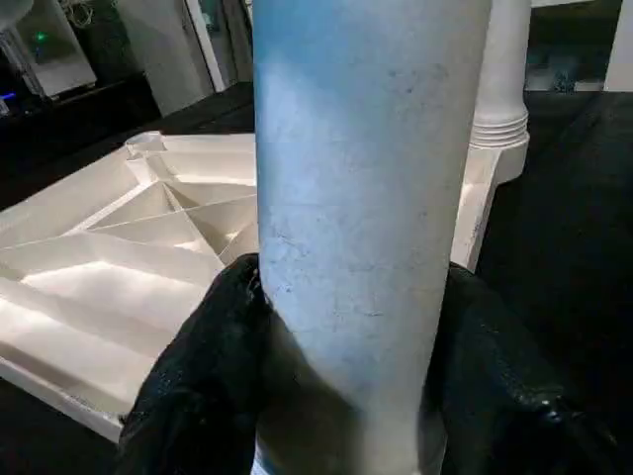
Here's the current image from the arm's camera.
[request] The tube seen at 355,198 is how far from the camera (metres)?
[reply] It's 0.069 metres away.
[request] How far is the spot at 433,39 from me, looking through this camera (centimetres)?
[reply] About 6.2 centimetres.
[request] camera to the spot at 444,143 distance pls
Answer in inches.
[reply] Around 2.8 inches.
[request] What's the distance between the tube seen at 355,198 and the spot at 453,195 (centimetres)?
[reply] About 2.1 centimetres apart.
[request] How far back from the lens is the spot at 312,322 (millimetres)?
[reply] I'd estimate 79 millimetres.
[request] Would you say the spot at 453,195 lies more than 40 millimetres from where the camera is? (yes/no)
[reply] Yes.
